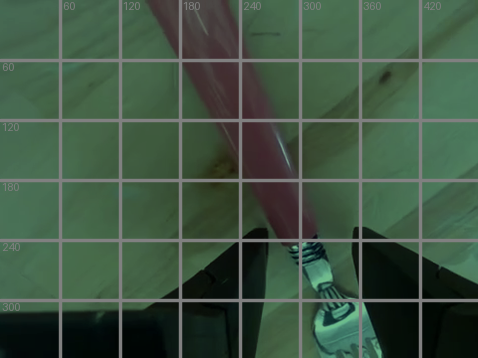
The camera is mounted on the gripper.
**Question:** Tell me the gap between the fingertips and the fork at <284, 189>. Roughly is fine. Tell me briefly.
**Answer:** The gap between the jaw tips and the fork at <284, 189> is about 3cm.

